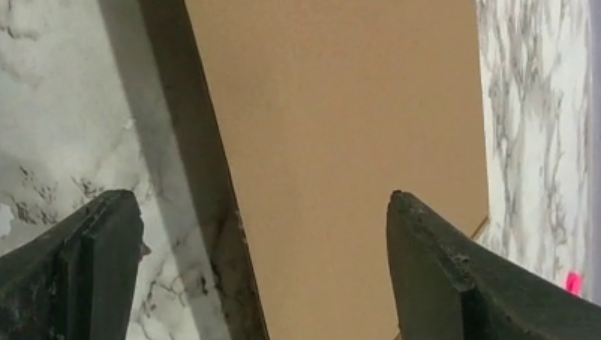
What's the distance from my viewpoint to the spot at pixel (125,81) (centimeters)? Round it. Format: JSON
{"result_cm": 18}

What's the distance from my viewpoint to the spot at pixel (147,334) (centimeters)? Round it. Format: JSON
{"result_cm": 20}

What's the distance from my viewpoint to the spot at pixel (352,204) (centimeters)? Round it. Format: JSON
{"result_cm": 22}

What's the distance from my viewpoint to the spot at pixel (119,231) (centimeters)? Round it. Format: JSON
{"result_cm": 13}

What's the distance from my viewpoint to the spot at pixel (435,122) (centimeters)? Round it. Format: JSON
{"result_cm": 26}

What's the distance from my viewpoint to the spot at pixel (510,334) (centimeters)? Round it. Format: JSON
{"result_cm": 7}

